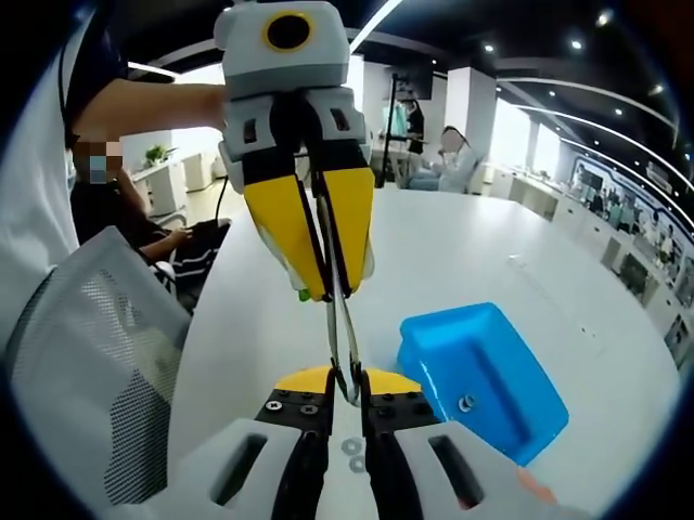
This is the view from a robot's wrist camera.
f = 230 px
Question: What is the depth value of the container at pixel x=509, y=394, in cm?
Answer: 16.8 cm

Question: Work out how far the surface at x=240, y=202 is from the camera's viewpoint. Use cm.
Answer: 254.2 cm

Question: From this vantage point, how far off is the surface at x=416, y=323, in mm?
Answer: 199 mm

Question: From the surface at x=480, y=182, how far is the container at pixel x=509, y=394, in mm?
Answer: 4397 mm

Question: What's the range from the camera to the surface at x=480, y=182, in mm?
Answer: 3540 mm

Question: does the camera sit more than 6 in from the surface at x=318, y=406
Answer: no

